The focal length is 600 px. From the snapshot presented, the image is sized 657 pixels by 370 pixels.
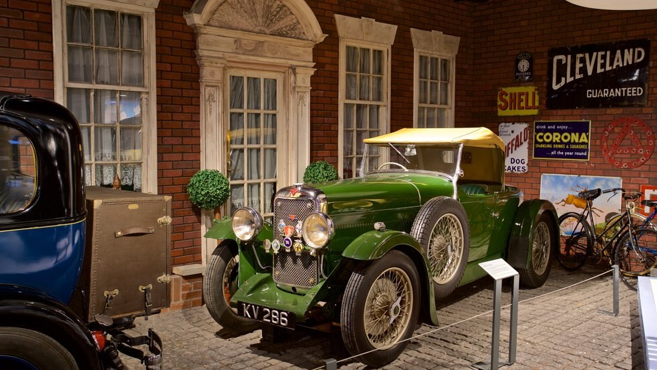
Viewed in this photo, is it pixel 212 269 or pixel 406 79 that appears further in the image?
pixel 406 79

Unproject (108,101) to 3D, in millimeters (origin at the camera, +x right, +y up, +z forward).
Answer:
(-2214, 842, 6054)

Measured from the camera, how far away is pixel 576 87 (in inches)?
344

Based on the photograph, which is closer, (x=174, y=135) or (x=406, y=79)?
(x=174, y=135)

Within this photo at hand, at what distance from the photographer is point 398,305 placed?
465 cm

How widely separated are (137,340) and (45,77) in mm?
3032

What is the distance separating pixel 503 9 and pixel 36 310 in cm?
859

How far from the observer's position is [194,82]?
655 centimetres

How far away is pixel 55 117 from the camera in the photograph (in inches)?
134

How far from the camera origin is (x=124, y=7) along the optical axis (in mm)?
6018

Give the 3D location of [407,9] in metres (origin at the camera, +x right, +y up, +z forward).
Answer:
(1.17, 2.61, 8.95)

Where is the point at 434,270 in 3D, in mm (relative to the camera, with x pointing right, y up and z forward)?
(945, -763, 5348)

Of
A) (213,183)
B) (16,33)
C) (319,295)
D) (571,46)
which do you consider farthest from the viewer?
(571,46)

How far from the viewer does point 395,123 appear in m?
8.92

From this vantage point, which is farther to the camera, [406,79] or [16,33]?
[406,79]

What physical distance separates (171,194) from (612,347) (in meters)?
4.49

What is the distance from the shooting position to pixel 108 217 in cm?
399

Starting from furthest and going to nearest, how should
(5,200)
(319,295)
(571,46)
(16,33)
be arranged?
(571,46) → (16,33) → (319,295) → (5,200)

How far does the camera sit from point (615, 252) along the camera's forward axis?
715 centimetres

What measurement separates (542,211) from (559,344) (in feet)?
7.03

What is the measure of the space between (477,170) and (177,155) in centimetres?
333

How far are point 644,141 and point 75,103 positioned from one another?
7049 millimetres

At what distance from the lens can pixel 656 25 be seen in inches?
312
